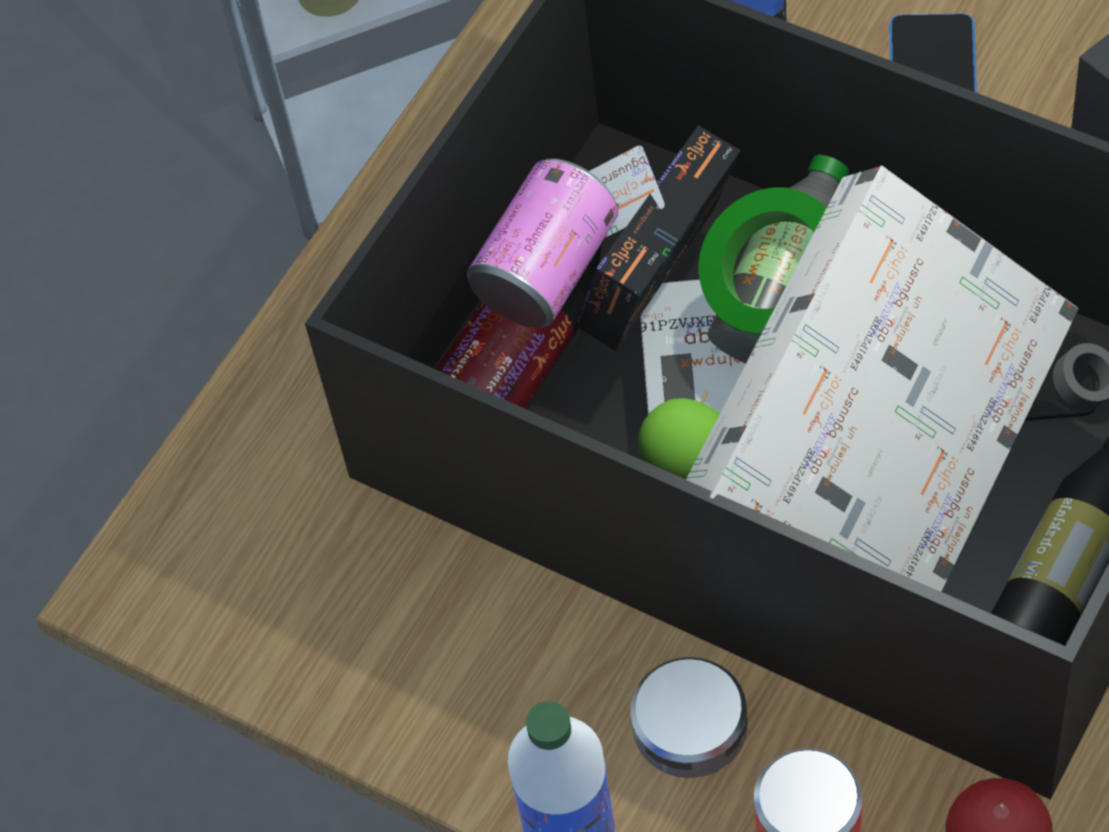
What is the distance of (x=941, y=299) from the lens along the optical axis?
202.3 cm

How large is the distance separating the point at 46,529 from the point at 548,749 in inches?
55.08

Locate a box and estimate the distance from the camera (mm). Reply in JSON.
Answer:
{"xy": [886, 382], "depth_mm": 2000}

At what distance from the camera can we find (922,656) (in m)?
1.96

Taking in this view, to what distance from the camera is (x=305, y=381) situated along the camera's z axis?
7.487ft

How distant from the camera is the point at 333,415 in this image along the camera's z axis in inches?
84.64

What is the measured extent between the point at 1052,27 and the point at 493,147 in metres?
0.53

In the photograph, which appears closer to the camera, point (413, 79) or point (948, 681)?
point (948, 681)

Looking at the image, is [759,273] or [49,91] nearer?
[759,273]

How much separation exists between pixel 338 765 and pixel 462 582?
0.575 feet

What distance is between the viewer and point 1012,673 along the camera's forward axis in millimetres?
1908

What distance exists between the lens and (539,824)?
196.1cm

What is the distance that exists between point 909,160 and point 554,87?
0.961 feet

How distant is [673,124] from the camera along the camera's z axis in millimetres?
2333

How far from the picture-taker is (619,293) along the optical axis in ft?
6.97

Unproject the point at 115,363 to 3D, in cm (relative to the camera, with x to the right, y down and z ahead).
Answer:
(-51.0, -6.1, 327.7)

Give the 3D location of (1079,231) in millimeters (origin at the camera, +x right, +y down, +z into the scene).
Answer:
(402, -141, 2159)

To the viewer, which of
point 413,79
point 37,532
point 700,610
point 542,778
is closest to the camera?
point 542,778
